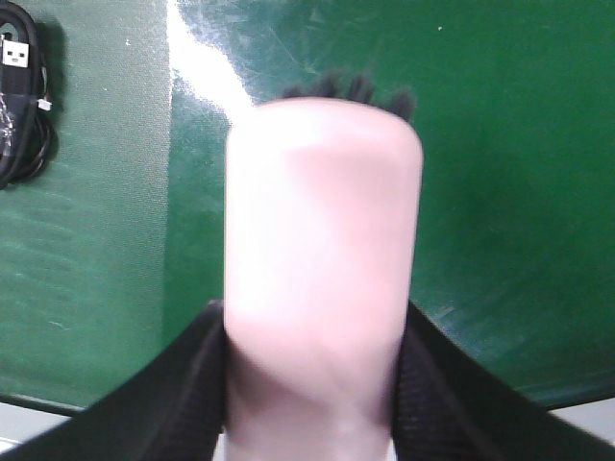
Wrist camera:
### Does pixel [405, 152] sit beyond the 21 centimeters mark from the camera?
no

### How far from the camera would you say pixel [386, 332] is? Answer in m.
about 0.101 meters

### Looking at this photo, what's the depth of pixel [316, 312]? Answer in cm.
about 9.7 centimeters

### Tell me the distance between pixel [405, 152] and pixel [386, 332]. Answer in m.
about 0.038 meters

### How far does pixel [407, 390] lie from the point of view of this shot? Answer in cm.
about 9.7 centimeters

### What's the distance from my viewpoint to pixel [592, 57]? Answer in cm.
about 23.2 centimeters

